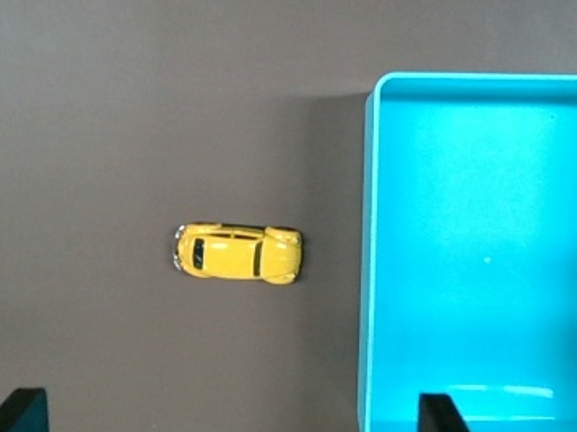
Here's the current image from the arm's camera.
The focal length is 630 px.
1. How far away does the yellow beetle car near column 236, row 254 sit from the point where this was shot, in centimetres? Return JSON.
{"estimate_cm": 53.1}
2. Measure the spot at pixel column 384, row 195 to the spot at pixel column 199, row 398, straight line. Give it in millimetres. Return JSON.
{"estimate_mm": 248}
